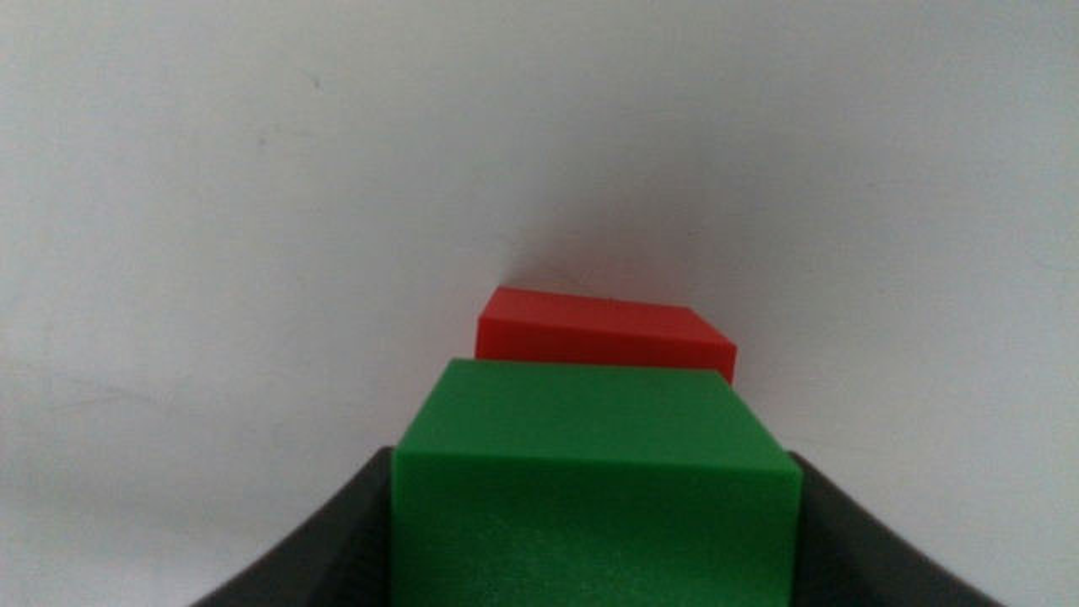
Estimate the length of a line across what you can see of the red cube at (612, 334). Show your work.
Real size ≈ 5.7 cm
Opposite edges: (479, 321), (736, 347)
Size in pixels = √((736 − 479)² + (347 − 321)²) = 258 px
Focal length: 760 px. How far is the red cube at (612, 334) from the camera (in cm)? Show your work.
Depth = focal length × real size ÷ size in pixels = 760 × 5.7 ÷ 258 = 16.8 cm
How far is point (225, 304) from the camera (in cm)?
19.4
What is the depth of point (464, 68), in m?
0.18
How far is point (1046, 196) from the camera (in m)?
0.19
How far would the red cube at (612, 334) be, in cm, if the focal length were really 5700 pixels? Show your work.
Depth = focal length × real size ÷ size in pixels = 5700 × 5.7 ÷ 258 = 125.9 cm
